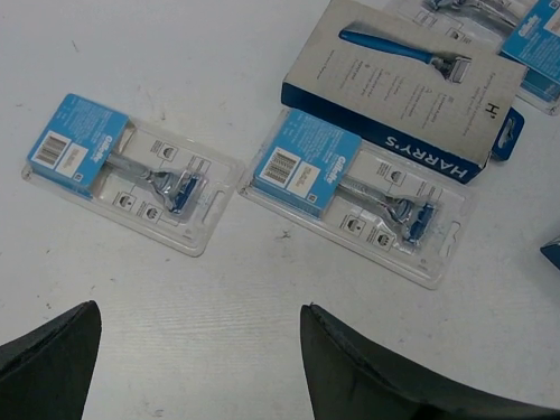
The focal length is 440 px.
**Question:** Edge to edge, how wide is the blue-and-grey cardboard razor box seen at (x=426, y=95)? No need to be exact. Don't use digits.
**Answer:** twelve centimetres

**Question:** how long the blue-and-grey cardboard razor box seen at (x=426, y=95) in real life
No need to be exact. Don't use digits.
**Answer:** twenty-one centimetres

